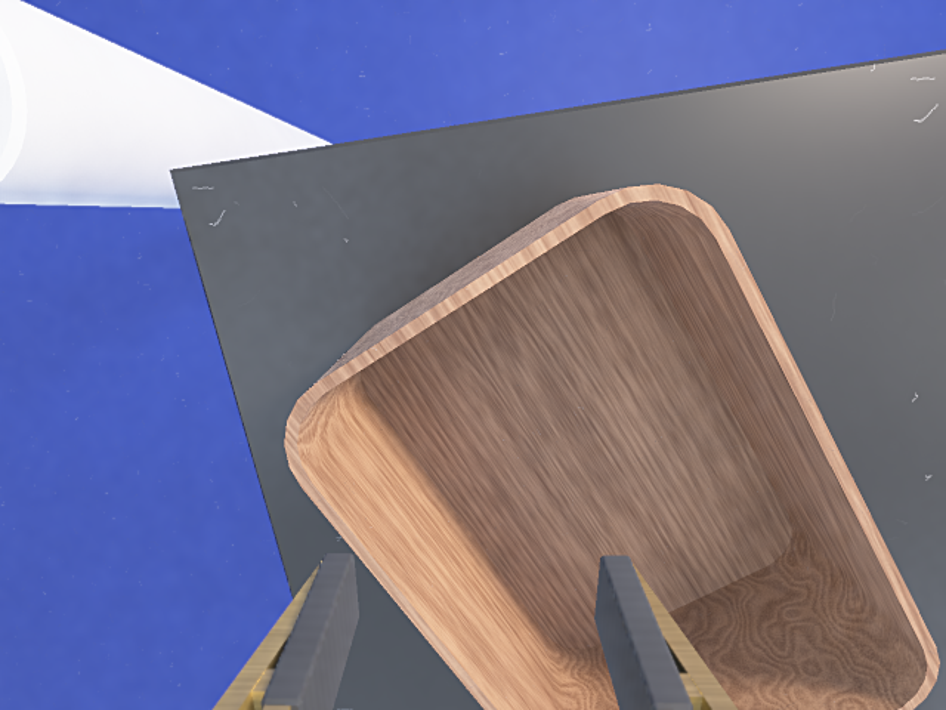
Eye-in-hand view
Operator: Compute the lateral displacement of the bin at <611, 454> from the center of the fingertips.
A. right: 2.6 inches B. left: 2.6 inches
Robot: A
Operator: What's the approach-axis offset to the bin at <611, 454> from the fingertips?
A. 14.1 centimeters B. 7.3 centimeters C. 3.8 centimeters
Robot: A
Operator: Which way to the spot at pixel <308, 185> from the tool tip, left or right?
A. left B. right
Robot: A
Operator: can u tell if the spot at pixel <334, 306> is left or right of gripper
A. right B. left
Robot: B
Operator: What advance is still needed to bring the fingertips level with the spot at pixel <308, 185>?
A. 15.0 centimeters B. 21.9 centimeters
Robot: A
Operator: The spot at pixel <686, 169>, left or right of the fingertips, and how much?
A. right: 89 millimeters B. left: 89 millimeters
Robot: A
